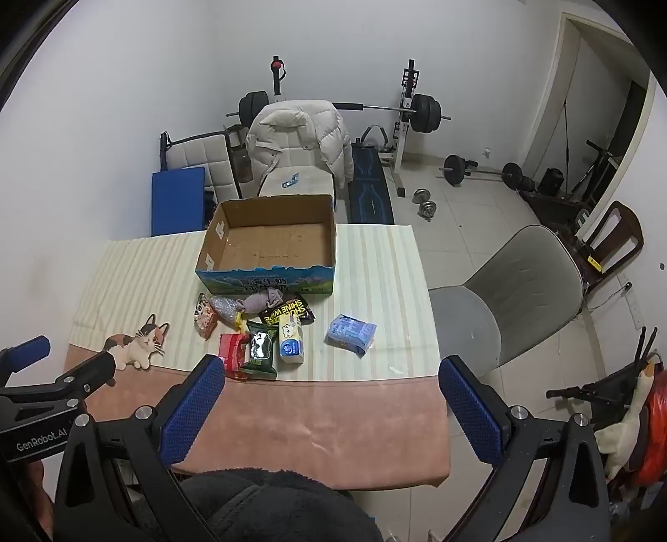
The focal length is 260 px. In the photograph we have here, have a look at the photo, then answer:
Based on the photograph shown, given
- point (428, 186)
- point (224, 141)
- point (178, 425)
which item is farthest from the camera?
point (428, 186)

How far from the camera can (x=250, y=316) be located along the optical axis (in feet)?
2.010

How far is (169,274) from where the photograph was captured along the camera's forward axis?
26.93 inches

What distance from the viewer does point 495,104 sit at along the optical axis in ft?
5.195

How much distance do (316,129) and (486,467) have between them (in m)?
2.042

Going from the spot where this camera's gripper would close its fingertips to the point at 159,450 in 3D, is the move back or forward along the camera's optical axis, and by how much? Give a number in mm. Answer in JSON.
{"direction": "back", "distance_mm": 71}

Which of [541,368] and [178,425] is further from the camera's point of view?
[541,368]

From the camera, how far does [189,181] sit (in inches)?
41.85

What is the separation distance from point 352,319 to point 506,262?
2.185 feet

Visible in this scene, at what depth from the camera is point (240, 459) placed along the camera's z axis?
16.81 inches

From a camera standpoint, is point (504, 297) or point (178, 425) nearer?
point (178, 425)

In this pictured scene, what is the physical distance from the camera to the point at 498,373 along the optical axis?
1.173 meters

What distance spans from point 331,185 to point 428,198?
0.923m

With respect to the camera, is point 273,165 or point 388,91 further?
point 388,91

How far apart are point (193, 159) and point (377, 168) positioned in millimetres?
1342

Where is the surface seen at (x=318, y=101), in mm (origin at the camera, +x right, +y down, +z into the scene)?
(-72, -1032, 1200)

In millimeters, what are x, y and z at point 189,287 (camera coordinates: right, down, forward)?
(-406, 14, 658)

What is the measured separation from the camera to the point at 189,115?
3.851ft

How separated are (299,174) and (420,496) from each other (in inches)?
72.71

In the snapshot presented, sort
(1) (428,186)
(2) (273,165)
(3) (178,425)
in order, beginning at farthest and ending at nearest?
(1) (428,186), (2) (273,165), (3) (178,425)

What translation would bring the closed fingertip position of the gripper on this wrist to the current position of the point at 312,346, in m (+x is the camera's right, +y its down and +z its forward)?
(-0.044, 0.108, 0.443)

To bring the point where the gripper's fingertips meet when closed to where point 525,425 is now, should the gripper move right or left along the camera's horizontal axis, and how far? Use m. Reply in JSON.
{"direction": "right", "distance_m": 0.067}

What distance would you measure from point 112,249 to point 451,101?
8.564 feet

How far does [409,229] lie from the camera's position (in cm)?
77.1

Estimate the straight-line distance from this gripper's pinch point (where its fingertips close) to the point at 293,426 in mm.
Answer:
440

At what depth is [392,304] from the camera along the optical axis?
2.067 feet

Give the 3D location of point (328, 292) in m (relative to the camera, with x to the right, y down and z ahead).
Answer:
(-0.008, 0.022, 0.641)
